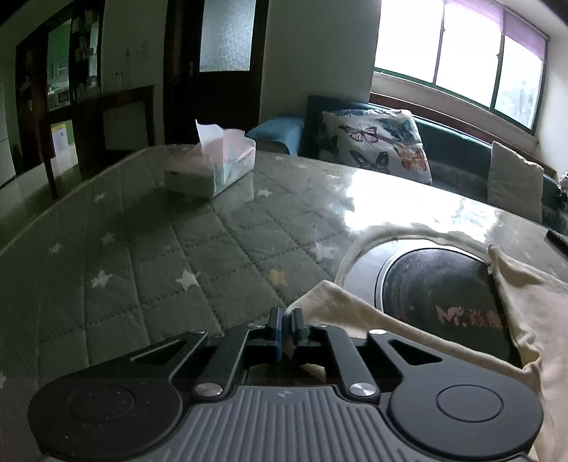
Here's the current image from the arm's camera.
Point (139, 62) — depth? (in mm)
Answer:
1560 millimetres
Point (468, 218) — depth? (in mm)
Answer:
387 millimetres
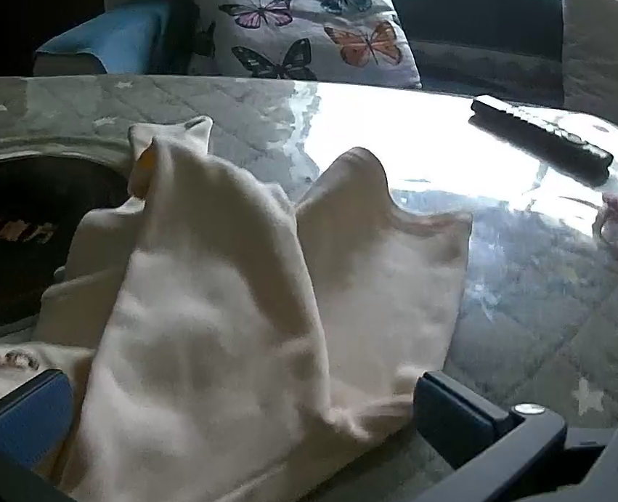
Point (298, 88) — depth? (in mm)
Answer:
587 millimetres
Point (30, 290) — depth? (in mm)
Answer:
292 millimetres
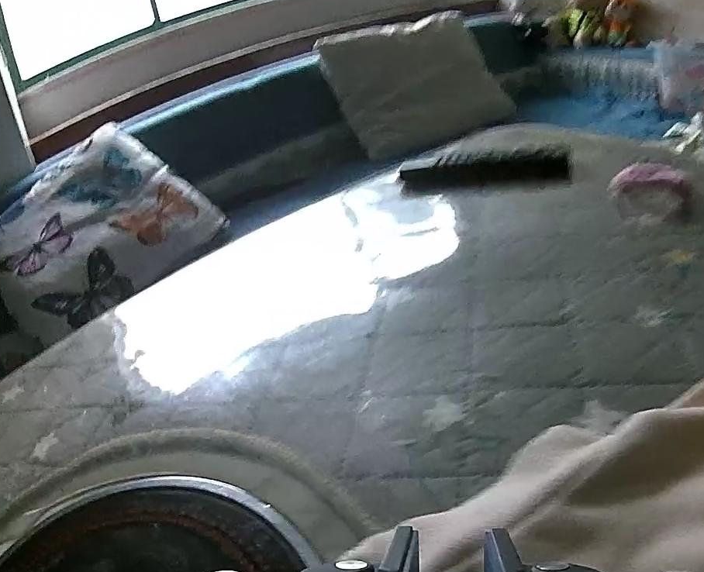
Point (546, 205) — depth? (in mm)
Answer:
438 millimetres
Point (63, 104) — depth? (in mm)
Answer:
2105 millimetres
